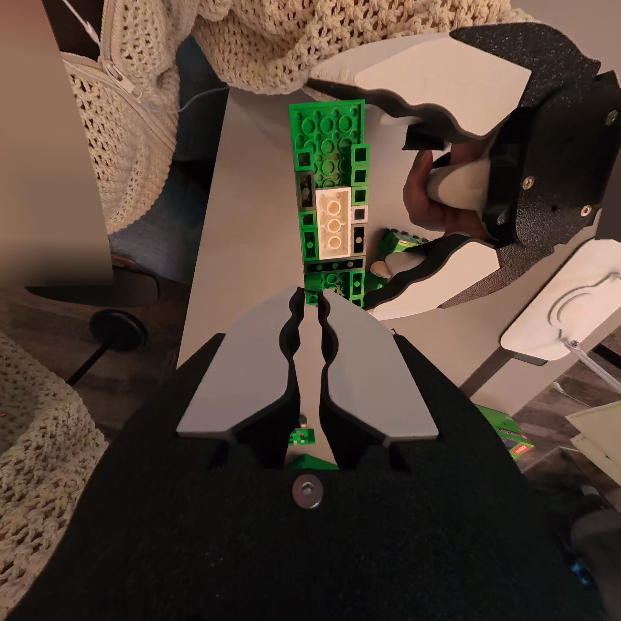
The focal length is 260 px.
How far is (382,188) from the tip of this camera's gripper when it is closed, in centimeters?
26.5

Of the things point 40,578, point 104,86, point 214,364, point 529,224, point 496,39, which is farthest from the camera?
point 104,86

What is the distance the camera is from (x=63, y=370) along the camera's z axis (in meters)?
1.350

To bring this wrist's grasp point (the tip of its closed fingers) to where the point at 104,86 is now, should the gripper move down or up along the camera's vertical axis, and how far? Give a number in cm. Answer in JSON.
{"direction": "up", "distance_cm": 17.0}

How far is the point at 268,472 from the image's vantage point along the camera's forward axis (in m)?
0.052

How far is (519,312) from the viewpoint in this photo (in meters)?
0.464

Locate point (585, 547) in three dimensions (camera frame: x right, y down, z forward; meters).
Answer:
(2.081, 1.792, 1.974)

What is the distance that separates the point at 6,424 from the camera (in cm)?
16.2

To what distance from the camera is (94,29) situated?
18.6 centimetres

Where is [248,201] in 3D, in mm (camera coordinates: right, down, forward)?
(-80, -141, 338)

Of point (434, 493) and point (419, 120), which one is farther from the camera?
point (419, 120)

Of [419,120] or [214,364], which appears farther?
[419,120]

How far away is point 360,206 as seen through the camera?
12.0 cm

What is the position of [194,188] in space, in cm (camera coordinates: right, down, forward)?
(-22.3, -23.4, 50.0)

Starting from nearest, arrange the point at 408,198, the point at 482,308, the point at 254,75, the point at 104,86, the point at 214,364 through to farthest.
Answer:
1. the point at 214,364
2. the point at 408,198
3. the point at 104,86
4. the point at 254,75
5. the point at 482,308

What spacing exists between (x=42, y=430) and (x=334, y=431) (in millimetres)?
221

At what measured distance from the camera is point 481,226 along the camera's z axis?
0.158 meters

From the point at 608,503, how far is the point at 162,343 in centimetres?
337.4

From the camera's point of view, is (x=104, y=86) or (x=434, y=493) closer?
(x=434, y=493)

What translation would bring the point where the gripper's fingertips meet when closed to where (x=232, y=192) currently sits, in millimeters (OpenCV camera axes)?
(-99, -139, 187)

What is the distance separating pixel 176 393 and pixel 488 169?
0.586ft

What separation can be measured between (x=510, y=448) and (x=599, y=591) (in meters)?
2.987

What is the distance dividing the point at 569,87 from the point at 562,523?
10.972 feet

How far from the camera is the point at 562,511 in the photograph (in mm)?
2142

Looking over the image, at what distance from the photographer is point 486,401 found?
23.23 inches

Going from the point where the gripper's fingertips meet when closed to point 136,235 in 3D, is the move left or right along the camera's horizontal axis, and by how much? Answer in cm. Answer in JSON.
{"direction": "left", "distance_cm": 30.8}

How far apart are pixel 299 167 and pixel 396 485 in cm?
11.3
